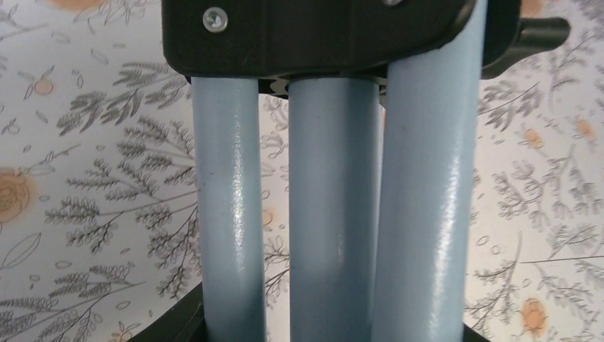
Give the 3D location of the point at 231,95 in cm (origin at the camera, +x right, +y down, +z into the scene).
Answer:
(-1.6, -1.7, 6.9)

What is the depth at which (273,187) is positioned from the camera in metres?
0.19

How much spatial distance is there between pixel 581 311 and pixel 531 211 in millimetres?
75

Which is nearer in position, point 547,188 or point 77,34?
point 77,34

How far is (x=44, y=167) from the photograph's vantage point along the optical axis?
16.7cm

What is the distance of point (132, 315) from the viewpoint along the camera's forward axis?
0.16 metres

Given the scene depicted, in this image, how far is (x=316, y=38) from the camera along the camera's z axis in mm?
61

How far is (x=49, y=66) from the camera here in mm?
181

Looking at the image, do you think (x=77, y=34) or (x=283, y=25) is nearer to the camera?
(x=283, y=25)

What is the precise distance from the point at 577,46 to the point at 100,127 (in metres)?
0.40

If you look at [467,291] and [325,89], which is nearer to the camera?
[325,89]

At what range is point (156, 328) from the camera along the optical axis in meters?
0.07

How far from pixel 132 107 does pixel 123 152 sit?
2.9 cm

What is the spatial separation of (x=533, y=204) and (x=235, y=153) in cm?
24.8

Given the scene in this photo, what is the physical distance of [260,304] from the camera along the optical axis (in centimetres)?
7.4

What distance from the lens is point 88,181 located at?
170 mm

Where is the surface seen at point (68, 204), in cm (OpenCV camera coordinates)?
(-12.7, 1.9, 16.5)

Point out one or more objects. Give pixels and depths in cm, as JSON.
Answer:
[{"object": "black collar", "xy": [306, 35], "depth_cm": 6.2}]
